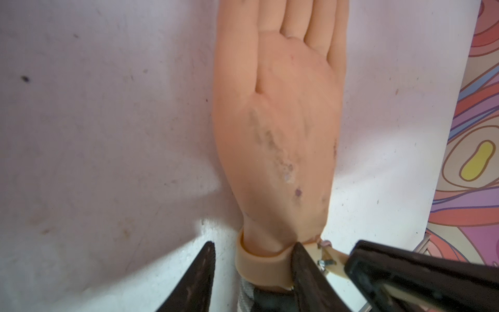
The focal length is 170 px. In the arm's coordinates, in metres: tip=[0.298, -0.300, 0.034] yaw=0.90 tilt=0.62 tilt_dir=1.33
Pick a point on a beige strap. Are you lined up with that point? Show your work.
Beige strap: at (261, 267)
Spot straight below the gripper: (249, 252)
Offset right in the image ~ 0.004 m
Offset up in the image ~ -0.006 m
Image right, in the arm's axes = (cos(yaw), sin(yaw)) = (cos(0.90), sin(0.90)) = (0.622, 0.783)
Image up, in the arm's axes = (-sin(yaw), cos(yaw)) = (-0.783, 0.622)
Move = offset right * image right + offset up * image up = 0.004 * (0.622, 0.783) + (-0.006) * (-0.783, 0.622) = (0.007, -0.001) m
Target = tip + move = (0.298, -0.300) + (0.007, -0.001) = (0.305, -0.301) m
Distance to move = sqrt(0.007**2 + (-0.001)**2) = 0.007 m
Lined up (within 0.02 m)? 0.007 < 0.02, so yes
